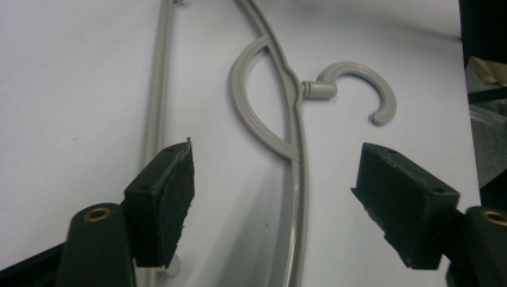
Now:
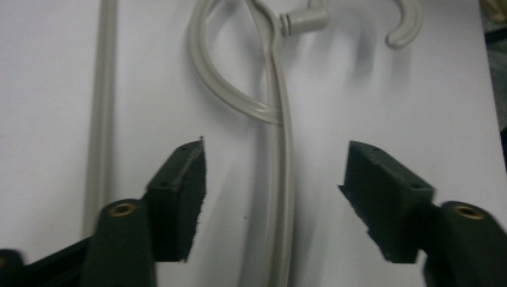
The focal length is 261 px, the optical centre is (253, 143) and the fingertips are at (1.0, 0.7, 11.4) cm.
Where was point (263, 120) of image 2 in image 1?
[287, 156]
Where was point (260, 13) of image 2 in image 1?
[288, 76]
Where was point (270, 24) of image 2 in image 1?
[295, 85]
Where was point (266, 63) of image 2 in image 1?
[290, 115]
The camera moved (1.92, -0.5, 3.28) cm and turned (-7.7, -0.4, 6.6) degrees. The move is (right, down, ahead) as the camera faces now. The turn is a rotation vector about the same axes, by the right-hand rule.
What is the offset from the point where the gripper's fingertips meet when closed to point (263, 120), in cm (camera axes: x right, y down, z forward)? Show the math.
Same point in image 1: (287, 156)
Lens distortion: small
Without the rotation = (287, 156) rotated by (7.7, 0.4, -6.6) degrees = (288, 117)
Disparity in x = 288 - 263 = 25 px
Pixels from centre = 288 - 253 = 35 px
Depth = (focal length * move right - pixels from centre * move ahead) / disparity = (261 * 1.92 - 35 * 3.28) / 25 = (501.12 - 114.8) / 25 = 386.32 / 25 = 15.5 cm
Right of the camera = (x - centre x) * depth / focal length = (263 - 253) * 15.5 / 261 = 0.6 cm
Down from the camera = (y - centre y) * depth / focal length = (120 - 143) * 15.5 / 261 = -1.4 cm
From the fingertips = (right, down, depth) - fingertips = (0.6, -1.4, 15.5) - (1.0, 0.7, 11.4) = (-0.4, -2.1, 4.1) cm
Between the fingers? no
